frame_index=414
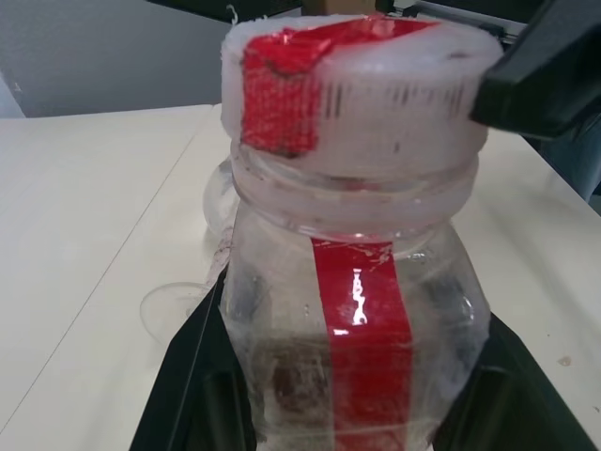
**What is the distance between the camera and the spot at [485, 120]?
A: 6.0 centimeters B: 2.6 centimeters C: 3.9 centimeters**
A

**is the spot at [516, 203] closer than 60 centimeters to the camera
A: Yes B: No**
A

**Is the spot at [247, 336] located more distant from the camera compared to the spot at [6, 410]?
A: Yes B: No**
B

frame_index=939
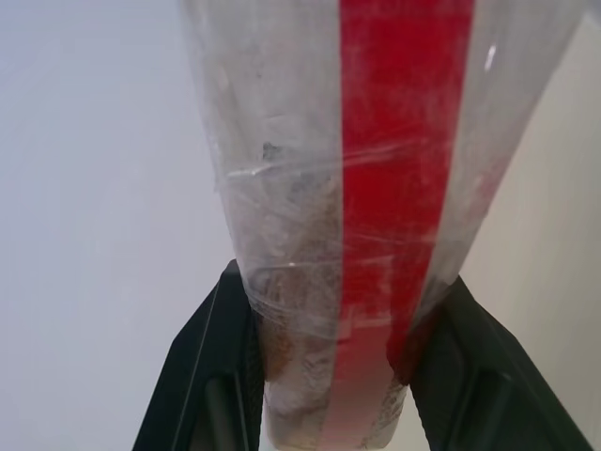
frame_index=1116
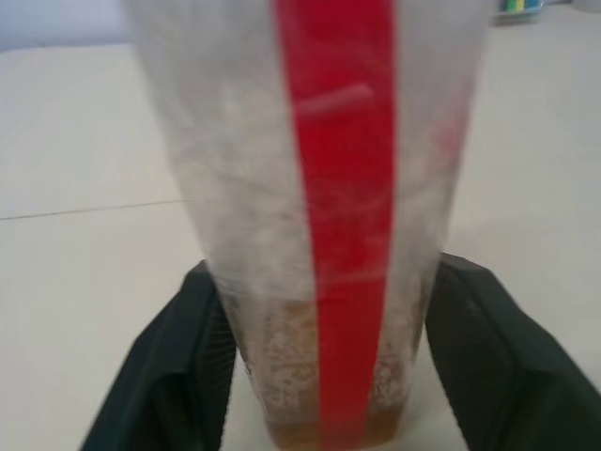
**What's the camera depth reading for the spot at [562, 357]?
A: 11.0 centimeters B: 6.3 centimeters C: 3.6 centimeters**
B

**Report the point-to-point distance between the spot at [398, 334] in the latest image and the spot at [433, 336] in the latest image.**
1.0 centimeters.

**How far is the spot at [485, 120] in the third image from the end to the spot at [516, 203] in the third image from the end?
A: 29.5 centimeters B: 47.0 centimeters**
A

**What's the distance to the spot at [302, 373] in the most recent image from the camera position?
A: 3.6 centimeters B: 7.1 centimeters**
B

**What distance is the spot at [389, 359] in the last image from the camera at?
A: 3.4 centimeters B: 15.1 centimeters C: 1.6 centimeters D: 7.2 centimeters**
D

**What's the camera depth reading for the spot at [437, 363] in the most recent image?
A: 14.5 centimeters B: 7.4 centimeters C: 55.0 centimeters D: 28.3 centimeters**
B

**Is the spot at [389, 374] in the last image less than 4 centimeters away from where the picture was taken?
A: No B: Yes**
A

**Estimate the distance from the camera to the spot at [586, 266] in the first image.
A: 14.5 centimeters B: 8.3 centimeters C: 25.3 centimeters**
C

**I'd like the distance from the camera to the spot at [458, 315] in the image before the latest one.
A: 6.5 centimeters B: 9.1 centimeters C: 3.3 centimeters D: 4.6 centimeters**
A

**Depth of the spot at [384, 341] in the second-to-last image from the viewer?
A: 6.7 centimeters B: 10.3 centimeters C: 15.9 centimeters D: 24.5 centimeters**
A

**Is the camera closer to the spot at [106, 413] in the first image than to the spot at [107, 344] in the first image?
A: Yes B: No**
A

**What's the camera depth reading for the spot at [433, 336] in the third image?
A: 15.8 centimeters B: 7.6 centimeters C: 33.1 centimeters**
B

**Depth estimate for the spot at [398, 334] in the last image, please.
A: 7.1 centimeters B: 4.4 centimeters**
A

